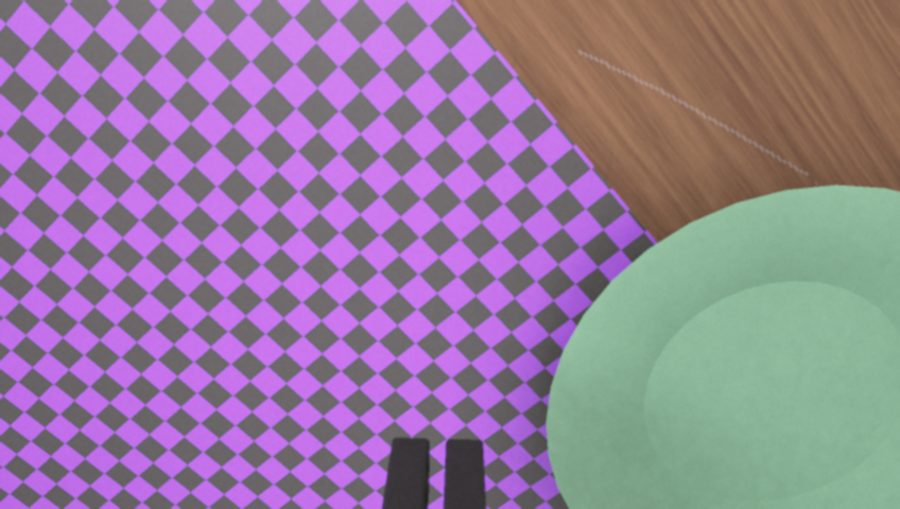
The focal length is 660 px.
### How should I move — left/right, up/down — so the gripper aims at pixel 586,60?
Approximately 3.6 centimeters to the right and 5.8 centimeters up.

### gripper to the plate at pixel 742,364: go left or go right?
I'd say right.

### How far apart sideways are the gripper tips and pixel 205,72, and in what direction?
Around 6.5 centimeters to the left.

